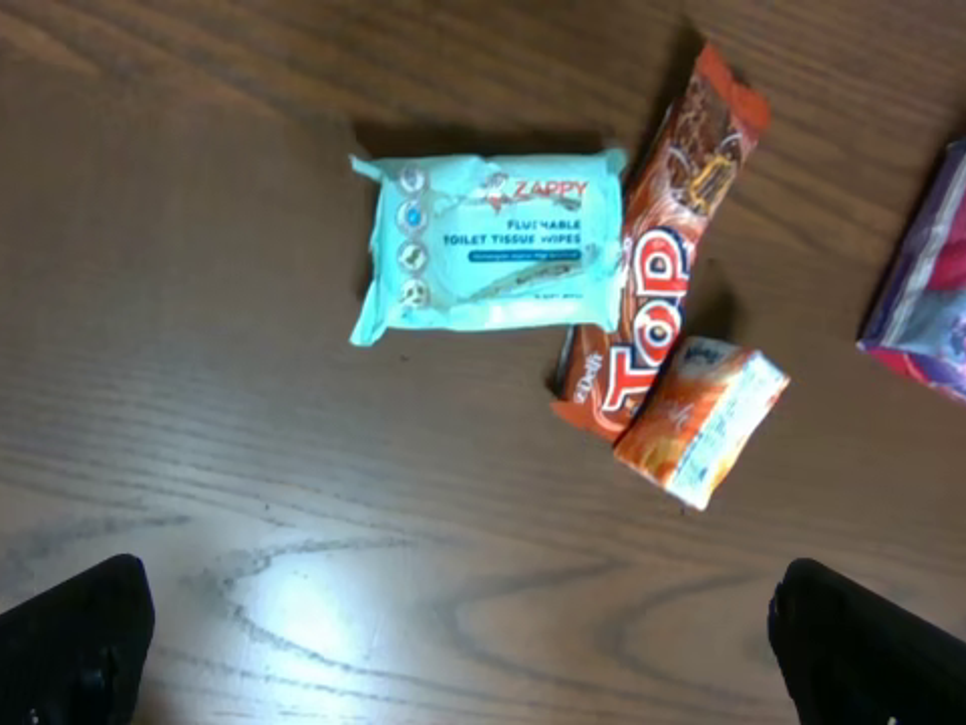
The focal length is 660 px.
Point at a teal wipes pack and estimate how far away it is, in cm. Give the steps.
Pixel: (496, 230)
Opposite edges: (371, 251), (618, 245)
Span in the image = sqrt((618 - 371)^2 + (251 - 245)^2) = 247 px
Real span: about 10.8 cm
Distance from the camera = focal length * real span / span in the image = 660 * 10.8 / 247 = 28.9 cm
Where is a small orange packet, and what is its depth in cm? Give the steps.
Pixel: (709, 401)
Opposite edges: (656, 482), (743, 351)
Span in the image = sqrt((743 - 656)^2 + (482 - 351)^2) = 157 px
Real span: about 6.9 cm
Distance from the camera = focal length * real span / span in the image = 660 * 6.9 / 157 = 29.0 cm
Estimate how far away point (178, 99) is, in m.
0.268
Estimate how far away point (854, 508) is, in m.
0.376
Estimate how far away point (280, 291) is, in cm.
28.9
